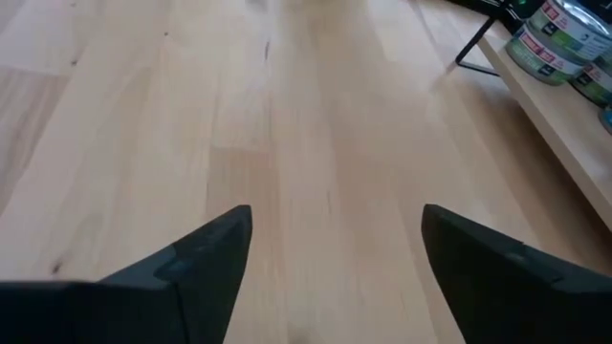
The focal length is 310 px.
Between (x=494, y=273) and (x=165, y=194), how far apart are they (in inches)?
6.58

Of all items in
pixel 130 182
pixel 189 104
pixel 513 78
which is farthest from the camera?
pixel 513 78

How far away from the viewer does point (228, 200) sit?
193 mm

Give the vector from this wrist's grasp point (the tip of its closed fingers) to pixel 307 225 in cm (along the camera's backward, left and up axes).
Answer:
(-9.2, 0.9, -1.6)

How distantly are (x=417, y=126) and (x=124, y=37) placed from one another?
0.269 m

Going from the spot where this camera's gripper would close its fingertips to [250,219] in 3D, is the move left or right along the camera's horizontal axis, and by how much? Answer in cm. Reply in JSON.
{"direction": "left", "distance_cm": 2.9}

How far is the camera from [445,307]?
0.200 meters

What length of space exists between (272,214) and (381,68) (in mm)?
235

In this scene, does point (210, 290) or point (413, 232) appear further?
point (413, 232)

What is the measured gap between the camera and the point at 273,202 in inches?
7.99

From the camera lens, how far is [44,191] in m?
0.160

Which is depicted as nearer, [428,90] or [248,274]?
[248,274]

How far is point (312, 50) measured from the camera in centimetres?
32.4

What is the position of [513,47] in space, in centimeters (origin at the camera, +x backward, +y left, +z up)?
(-36.9, -25.1, 15.1)

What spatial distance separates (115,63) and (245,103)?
98mm

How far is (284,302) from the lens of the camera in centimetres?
16.9

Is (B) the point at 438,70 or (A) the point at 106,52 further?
(B) the point at 438,70

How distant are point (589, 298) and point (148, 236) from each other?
0.173 meters

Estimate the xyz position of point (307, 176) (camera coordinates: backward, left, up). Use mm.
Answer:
(-225, -2, -3)

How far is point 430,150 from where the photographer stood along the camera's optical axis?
0.292m

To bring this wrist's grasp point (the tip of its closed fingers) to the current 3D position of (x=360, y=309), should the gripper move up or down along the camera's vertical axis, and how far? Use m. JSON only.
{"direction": "down", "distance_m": 0.061}

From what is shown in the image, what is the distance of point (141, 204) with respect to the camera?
173mm

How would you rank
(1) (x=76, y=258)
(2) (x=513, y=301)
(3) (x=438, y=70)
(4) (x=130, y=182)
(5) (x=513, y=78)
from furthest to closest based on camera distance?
(3) (x=438, y=70)
(5) (x=513, y=78)
(4) (x=130, y=182)
(1) (x=76, y=258)
(2) (x=513, y=301)

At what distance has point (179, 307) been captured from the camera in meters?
0.061

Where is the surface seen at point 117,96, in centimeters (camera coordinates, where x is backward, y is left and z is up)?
(-21.0, 12.8, 5.2)

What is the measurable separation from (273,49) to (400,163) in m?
0.163

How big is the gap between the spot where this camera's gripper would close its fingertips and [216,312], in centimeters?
4.8
